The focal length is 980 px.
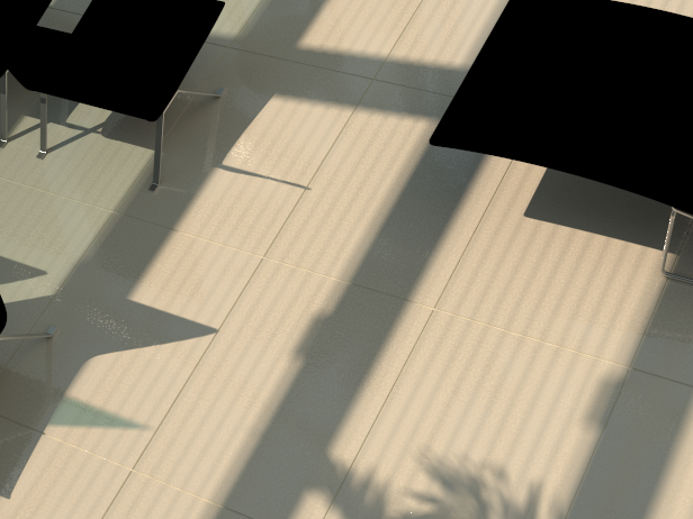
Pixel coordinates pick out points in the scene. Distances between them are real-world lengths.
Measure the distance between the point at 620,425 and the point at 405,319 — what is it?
973mm

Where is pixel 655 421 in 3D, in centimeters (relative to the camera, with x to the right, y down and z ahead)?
(115, 60, 363)

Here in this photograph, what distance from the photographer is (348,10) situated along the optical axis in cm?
534

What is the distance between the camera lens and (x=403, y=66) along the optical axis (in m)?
5.03

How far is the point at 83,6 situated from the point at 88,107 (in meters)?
0.79

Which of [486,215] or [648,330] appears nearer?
[648,330]

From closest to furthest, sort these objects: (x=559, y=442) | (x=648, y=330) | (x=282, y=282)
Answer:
1. (x=559, y=442)
2. (x=648, y=330)
3. (x=282, y=282)

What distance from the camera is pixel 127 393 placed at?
4072mm

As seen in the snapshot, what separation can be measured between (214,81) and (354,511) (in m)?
2.51

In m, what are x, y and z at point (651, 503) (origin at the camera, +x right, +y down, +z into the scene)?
(1.09, 0.86, 3.43)

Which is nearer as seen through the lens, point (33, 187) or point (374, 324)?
point (374, 324)

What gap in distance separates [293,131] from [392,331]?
50.2 inches

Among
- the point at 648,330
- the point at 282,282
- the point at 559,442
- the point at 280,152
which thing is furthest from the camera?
the point at 280,152

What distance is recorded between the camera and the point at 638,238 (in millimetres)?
4170

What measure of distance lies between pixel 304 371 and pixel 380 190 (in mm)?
982

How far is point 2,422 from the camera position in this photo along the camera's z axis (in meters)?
4.07

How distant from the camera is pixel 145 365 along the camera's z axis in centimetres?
415

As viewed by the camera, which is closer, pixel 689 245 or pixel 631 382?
pixel 631 382

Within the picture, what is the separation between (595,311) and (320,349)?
1.12m

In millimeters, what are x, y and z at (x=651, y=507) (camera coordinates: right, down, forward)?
(1093, 873, 3420)

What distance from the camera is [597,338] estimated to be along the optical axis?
153 inches

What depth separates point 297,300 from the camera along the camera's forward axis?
13.9 ft

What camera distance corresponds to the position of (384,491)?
142 inches
